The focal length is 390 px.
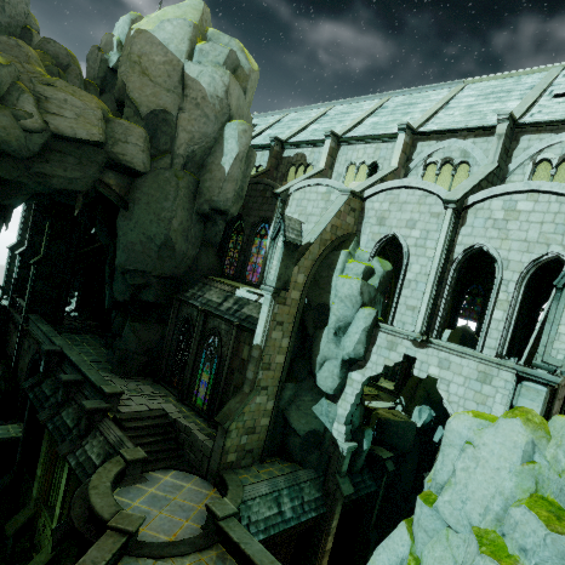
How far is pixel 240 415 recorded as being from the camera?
18235mm

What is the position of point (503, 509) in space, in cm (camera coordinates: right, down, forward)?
(542, 556, 860)

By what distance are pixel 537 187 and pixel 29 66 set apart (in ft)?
76.9

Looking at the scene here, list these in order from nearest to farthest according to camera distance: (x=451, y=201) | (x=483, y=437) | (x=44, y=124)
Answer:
1. (x=483, y=437)
2. (x=451, y=201)
3. (x=44, y=124)

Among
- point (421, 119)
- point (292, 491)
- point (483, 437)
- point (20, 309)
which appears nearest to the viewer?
point (483, 437)

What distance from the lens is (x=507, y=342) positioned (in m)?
14.7

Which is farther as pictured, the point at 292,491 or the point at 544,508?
the point at 292,491

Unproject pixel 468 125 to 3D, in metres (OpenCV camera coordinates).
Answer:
(10.28, -8.57, 20.90)

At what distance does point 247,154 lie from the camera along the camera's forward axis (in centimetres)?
2575

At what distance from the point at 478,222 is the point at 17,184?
22162 millimetres

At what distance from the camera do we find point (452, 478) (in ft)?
33.6

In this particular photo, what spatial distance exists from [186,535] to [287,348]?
8.86 metres

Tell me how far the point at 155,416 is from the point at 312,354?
9022 mm

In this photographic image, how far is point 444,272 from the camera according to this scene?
1695cm

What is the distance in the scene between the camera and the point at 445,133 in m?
22.0

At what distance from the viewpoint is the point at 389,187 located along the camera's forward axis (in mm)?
19970

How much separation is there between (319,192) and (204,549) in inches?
739

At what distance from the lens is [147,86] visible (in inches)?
959

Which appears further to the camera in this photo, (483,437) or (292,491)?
(292,491)

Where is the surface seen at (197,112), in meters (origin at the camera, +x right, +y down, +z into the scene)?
(-4.80, -9.86, 24.11)

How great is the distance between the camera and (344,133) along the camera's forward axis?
28.1 metres

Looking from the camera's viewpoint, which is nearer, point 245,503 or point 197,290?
point 245,503

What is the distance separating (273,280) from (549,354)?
11691 millimetres
